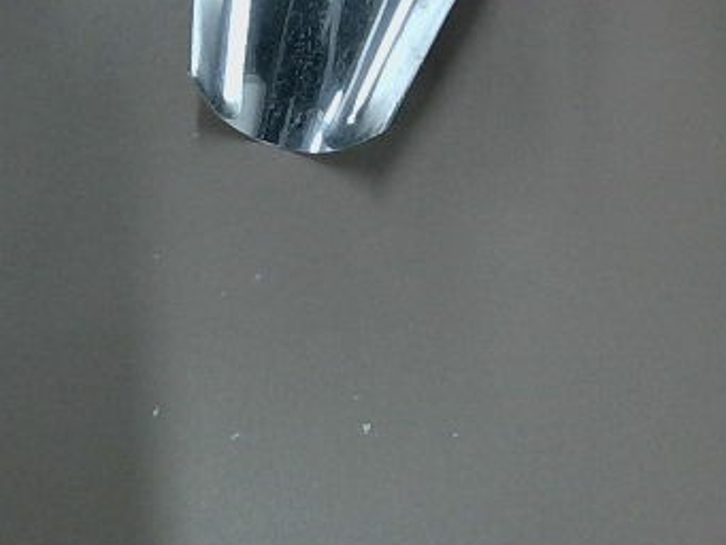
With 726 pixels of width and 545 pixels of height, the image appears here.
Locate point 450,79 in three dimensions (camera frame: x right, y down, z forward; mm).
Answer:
(30, -67, 346)

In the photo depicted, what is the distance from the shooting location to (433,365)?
0.349m

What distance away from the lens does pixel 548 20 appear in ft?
1.144

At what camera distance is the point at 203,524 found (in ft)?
1.127

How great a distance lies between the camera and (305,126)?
334 millimetres

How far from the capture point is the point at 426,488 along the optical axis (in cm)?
35.1

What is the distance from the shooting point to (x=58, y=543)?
33.9cm

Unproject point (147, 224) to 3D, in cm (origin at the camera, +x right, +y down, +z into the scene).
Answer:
(-7.5, -1.7, 33.8)

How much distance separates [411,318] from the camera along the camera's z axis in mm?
348

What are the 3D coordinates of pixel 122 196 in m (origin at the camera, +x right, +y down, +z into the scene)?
(-0.084, -0.026, 0.337)

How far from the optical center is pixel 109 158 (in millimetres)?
336

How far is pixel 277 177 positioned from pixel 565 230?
102 mm

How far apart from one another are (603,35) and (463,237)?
86 mm

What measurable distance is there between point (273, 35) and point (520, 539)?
194mm

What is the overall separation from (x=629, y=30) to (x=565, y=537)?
0.178 metres

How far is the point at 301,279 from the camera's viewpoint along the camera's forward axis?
1.128ft

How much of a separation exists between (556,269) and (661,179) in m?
0.048

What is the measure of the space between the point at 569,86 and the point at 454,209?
2.31 inches
